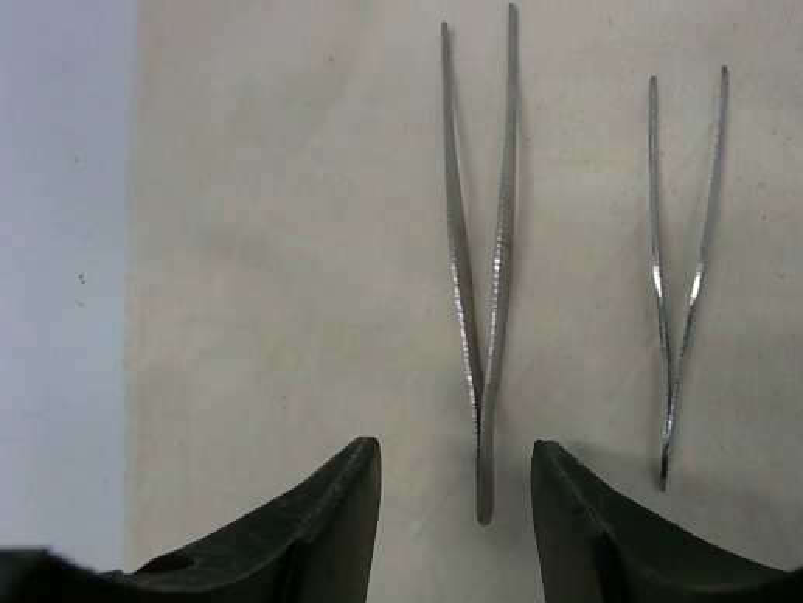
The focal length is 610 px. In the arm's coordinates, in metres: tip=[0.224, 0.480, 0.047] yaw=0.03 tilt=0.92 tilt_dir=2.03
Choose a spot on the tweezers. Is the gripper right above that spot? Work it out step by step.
Tweezers: at (482, 386)
Spot straight below the gripper: (494, 430)
Gap right in the picture ≈ -0.005 m
Gap up in the picture ≈ 0.012 m
Picture right, in the arm's axes = (cos(yaw), sin(yaw)) = (cos(0.03), sin(0.03)) = (1.000, 0.030)
Picture up, in the arm's axes = (-sin(yaw), cos(yaw)) = (-0.030, 1.000)
Move = gap right · picture right + gap up · picture up = -0.005 · (1.000, 0.030) + 0.012 · (-0.030, 1.000) = (-0.005, 0.012) m
Target = tip + move = (0.224, 0.480) + (-0.005, 0.012) = (0.219, 0.492) m
Length of the move = √((-0.005)² + 0.012²) = 0.013 m
Lined up (within 0.02 m)? 0.013 < 0.02, so yes
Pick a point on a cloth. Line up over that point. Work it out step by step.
Cloth: at (292, 320)
Spot straight below the gripper: (494, 430)
Gap right in the picture ≈ -0.075 m
Gap up in the picture ≈ 0.031 m
Picture right, in the arm's axes = (cos(yaw), sin(yaw)) = (cos(0.03), sin(0.03)) = (1.000, 0.030)
Picture up, in the arm's axes = (-sin(yaw), cos(yaw)) = (-0.030, 1.000)
Move = gap right · picture right + gap up · picture up = -0.075 · (1.000, 0.030) + 0.031 · (-0.030, 1.000) = (-0.076, 0.029) m
Target = tip + move = (0.224, 0.480) + (-0.076, 0.029) = (0.148, 0.509) m
Length of the move = √((-0.076)² + 0.029²) = 0.081 m
Lined up already (within 0.02 m)? 0.081 ≥ 0.02, so no
